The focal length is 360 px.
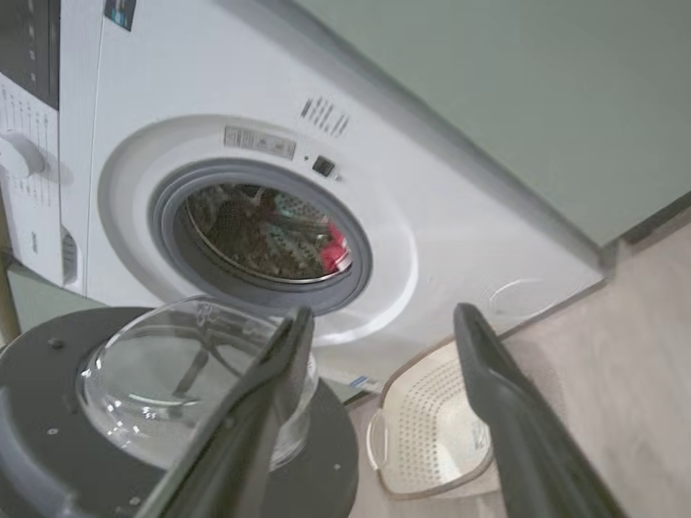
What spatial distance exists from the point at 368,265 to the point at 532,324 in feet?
1.15

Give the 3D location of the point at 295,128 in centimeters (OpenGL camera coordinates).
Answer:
(-5.5, 14.6, -41.8)

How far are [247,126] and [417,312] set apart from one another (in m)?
0.41

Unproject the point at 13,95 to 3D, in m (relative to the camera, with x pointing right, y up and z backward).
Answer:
(-0.378, 0.187, -0.436)

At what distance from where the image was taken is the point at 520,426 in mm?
65

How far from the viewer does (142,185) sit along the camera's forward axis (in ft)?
1.73

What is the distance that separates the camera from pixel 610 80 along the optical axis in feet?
1.15

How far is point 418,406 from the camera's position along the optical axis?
2.434 feet

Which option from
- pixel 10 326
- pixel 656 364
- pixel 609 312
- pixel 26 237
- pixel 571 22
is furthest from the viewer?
pixel 10 326

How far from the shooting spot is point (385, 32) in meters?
0.35

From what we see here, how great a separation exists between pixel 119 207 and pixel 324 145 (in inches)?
13.12

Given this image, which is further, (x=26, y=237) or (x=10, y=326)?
(x=10, y=326)

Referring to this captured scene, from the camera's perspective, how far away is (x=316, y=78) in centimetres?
37.7

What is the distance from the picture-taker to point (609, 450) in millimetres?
436

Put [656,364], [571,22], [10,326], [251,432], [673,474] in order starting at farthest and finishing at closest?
1. [10,326]
2. [656,364]
3. [673,474]
4. [571,22]
5. [251,432]

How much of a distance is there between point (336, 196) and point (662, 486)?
562mm

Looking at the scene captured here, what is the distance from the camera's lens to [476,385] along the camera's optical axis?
0.273 feet

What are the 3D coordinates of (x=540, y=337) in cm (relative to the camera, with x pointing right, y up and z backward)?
(37.2, -14.9, -62.6)

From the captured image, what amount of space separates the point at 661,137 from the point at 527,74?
18.8 centimetres

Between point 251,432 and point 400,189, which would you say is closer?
point 251,432

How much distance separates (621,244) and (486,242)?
0.28 metres

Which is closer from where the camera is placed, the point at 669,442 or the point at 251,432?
the point at 251,432

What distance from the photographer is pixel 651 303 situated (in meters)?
0.48
